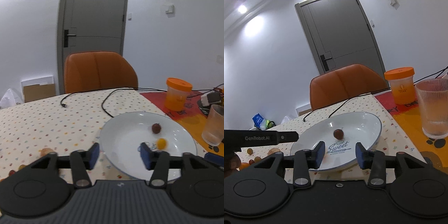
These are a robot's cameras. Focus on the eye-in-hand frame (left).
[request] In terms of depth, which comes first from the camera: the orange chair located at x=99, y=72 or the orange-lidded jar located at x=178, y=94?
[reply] the orange-lidded jar
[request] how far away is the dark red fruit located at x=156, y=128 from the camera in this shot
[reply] 30.1 cm
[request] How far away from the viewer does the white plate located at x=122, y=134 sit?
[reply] 29.7 cm
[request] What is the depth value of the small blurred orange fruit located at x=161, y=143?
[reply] 25.8 cm
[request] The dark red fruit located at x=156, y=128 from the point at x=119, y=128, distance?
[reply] 9.2 cm
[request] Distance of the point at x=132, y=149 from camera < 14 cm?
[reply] no
